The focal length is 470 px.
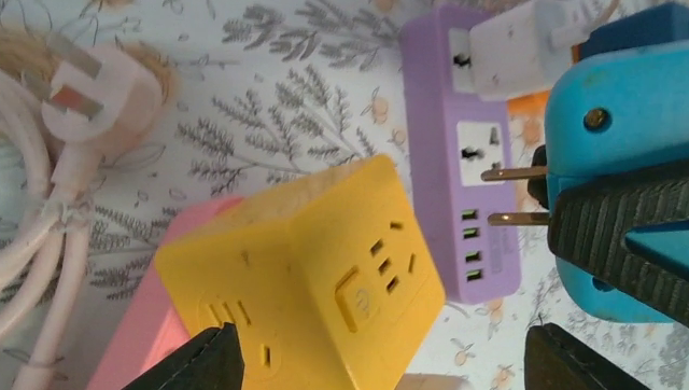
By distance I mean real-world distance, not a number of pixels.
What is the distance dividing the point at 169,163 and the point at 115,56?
4.8cm

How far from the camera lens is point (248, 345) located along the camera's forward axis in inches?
5.39

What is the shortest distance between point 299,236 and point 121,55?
99 millimetres

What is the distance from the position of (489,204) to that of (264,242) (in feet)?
0.527

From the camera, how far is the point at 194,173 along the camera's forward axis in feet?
0.660

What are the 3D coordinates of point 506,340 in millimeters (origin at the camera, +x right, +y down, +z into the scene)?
(103, 92, 291)

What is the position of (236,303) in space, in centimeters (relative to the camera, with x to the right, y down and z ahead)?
(-3.0, 3.0, 13.3)

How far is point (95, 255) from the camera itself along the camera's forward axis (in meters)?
0.182

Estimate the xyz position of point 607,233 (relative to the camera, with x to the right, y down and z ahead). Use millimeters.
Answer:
(57, 8, 97)

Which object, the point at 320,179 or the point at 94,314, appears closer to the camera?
the point at 320,179

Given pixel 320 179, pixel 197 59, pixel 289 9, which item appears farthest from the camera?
pixel 289 9

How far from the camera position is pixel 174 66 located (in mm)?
199

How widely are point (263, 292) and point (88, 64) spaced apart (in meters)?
0.102

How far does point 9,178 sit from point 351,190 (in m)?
0.124

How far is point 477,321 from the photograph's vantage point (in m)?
0.280

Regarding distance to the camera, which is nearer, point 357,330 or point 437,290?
point 357,330

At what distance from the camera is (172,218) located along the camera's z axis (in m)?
0.193

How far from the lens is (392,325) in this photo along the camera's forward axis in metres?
0.138

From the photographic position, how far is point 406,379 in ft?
0.567

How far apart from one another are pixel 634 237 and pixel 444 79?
0.153 metres

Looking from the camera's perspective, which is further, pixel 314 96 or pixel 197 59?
pixel 314 96

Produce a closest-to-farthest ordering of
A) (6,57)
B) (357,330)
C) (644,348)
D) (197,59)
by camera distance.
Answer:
(357,330), (6,57), (197,59), (644,348)

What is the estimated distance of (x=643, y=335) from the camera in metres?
0.374
